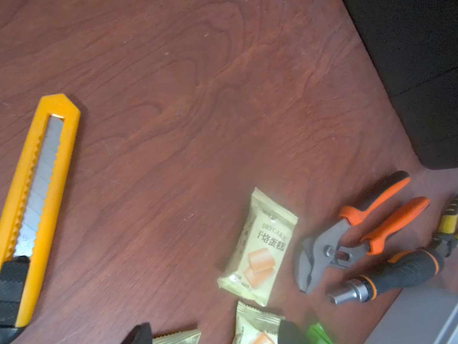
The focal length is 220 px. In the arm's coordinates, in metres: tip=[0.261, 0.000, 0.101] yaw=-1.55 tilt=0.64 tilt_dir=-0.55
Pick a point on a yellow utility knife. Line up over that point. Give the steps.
Yellow utility knife: pixel (16, 223)
Spot straight below the gripper: (175, 276)
Error right in the image ≈ -0.099 m
Error up in the image ≈ 0.041 m
Image right, in the arm's axes = (cos(yaw), sin(yaw)) = (cos(-1.55), sin(-1.55)) = (0.021, -1.000)
Image up, in the arm's axes = (-sin(yaw), cos(yaw)) = (1.000, 0.021)
Move = error right × image right + error up × image up = -0.099 × (0.021, -1.000) + 0.041 × (1.000, 0.021) = (0.039, 0.100) m
New position = tip + move = (0.261, 0.000) + (0.039, 0.100) = (0.300, 0.100) m
Distance to move = √(0.039² + 0.100²) = 0.107 m
Lined up already (within 0.02 m)? 0.107 ≥ 0.02, so no
